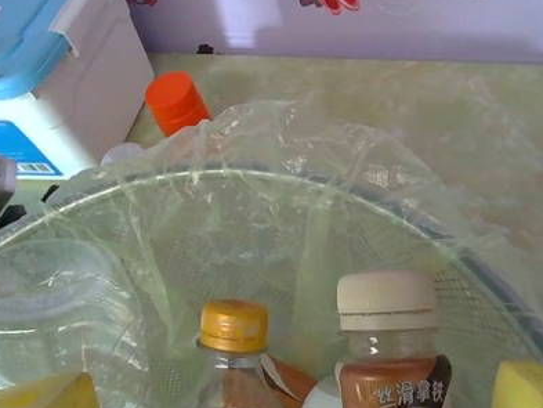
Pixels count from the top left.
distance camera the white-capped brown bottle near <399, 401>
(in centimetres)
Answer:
15.8 cm
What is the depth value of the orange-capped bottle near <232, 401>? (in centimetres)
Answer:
23.4 cm
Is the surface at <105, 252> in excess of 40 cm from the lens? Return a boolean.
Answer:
False
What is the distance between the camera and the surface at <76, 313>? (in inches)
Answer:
8.5 in
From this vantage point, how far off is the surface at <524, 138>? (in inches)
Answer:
20.5 in
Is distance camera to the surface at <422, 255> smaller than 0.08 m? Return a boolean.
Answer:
False
